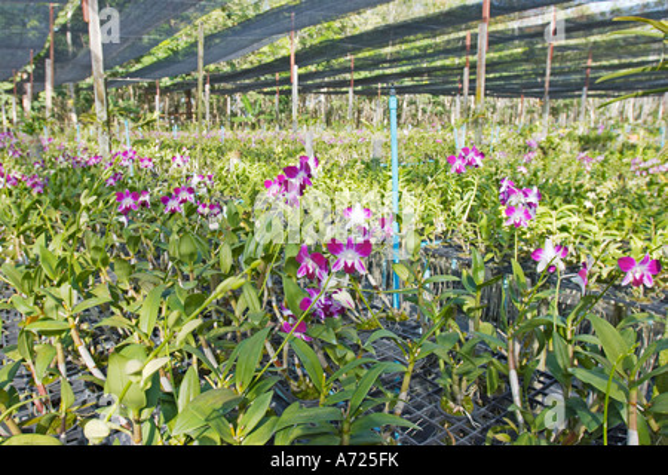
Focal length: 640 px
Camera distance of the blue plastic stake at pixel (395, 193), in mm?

2050

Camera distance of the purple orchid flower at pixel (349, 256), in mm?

1324

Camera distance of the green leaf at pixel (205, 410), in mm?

978

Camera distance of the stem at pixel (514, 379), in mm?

1255

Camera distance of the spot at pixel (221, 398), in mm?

992

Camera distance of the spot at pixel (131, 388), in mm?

956

